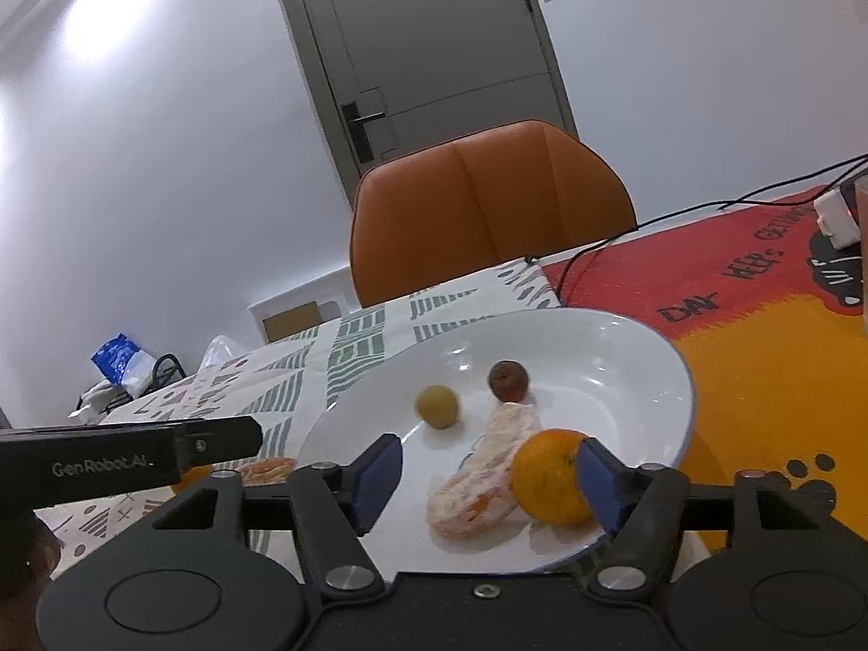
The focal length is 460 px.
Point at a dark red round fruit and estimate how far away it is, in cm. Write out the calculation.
Location: (508, 381)
Opposite edges: (487, 381), (529, 381)
Span in pixels = 529 - 487 = 42 px
True span ≈ 2.5 cm
Distance = focal length · true span / span in pixels = 460 · 2.5 / 42 = 27.4 cm
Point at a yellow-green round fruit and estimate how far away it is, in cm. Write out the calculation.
Location: (436, 406)
Opposite edges: (423, 390), (453, 425)
Span in pixels = √((453 - 423)² + (425 - 390)²) = 46 px
True span ≈ 2.8 cm
Distance = focal length · true span / span in pixels = 460 · 2.8 / 46 = 28.0 cm
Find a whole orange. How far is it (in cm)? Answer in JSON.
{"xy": [551, 476], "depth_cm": 17.3}
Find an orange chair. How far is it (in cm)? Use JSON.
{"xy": [492, 203], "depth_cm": 77.6}
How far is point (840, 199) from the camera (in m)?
0.315
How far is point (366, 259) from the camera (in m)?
0.684
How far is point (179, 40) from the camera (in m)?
1.222
